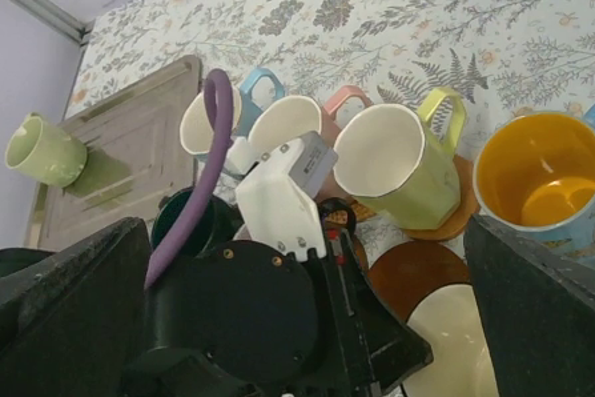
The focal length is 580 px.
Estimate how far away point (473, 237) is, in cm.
14.4
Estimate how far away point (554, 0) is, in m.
0.568
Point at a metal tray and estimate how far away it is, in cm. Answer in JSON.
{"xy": [140, 165], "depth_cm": 82.6}
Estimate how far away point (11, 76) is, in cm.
103.2
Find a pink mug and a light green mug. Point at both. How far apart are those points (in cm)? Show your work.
Pink mug: pixel (293, 116), depth ≈ 53.6 cm
Light green mug: pixel (47, 155), depth ≈ 84.7 cm
Offset in the image plane ≈ 37.4 cm
Depth offset = 84.7 − 53.6 = 31.1 cm
Total distance = √(offset in the image plane² + depth offset²) = √(37.4² + 31.1²) = 48.6 cm
